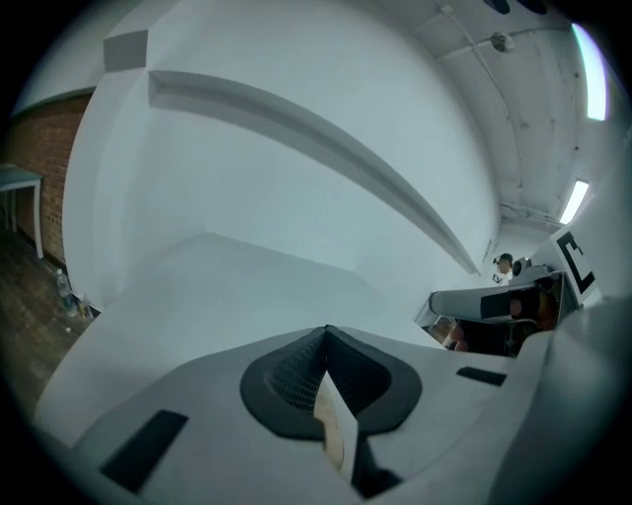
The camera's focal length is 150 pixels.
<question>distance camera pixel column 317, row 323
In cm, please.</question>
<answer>40.6 cm</answer>
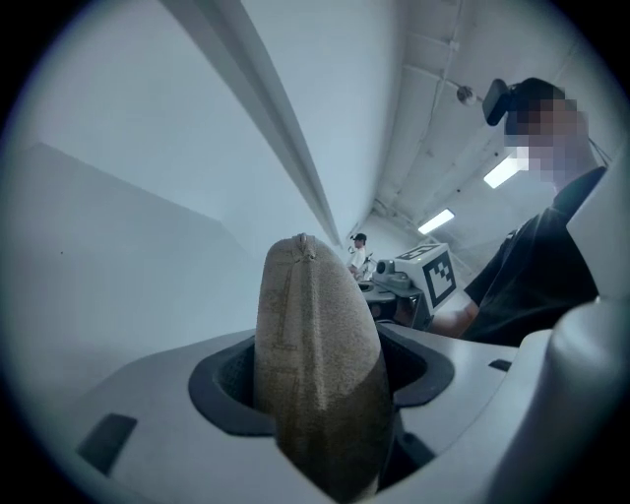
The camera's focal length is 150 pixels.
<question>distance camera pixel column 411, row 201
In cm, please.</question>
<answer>313.6 cm</answer>
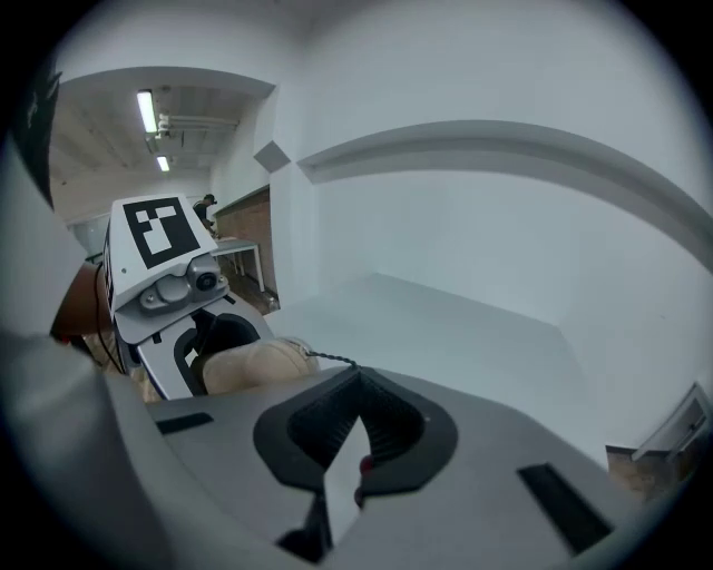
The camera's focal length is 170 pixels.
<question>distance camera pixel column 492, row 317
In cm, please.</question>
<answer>57.6 cm</answer>
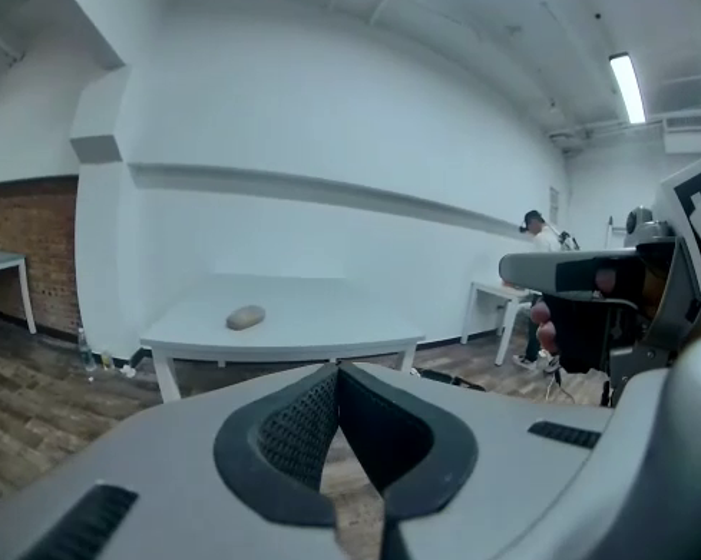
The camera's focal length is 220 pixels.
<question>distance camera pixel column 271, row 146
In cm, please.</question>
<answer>121.8 cm</answer>
